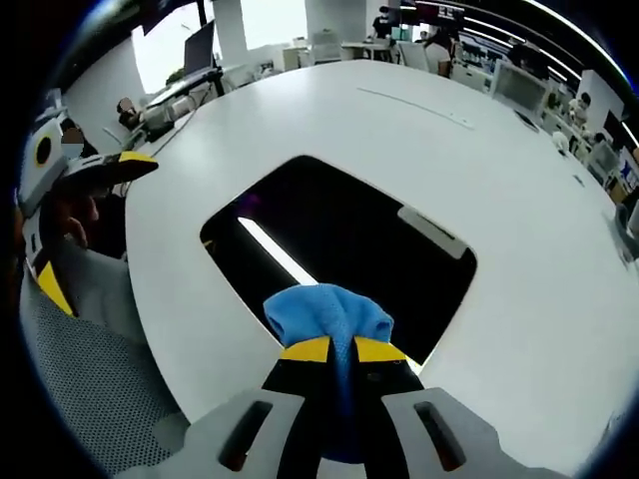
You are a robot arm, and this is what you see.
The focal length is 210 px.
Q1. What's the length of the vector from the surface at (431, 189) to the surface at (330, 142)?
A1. 15.0 cm

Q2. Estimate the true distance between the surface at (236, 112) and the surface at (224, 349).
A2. 49.6 cm

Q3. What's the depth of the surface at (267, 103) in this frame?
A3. 40.2 cm

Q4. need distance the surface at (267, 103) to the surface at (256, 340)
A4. 49.4 cm

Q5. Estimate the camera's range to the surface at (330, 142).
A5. 26.9 cm

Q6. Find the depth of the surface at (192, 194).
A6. 23.2 cm

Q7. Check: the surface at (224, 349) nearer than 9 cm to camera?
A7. No

